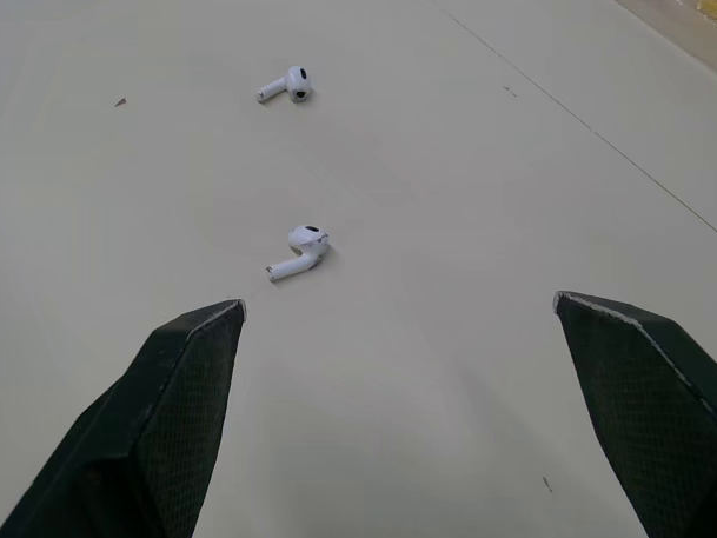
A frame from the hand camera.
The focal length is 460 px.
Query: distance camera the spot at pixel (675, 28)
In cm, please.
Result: 33.5 centimeters.
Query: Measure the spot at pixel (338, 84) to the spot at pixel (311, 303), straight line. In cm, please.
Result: 13.6 centimeters.
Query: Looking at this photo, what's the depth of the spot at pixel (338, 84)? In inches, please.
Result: 9.9 inches.
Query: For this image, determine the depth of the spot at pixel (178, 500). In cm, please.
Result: 6.7 centimeters.
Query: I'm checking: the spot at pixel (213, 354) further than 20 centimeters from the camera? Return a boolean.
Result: False
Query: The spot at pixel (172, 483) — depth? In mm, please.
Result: 66 millimeters.
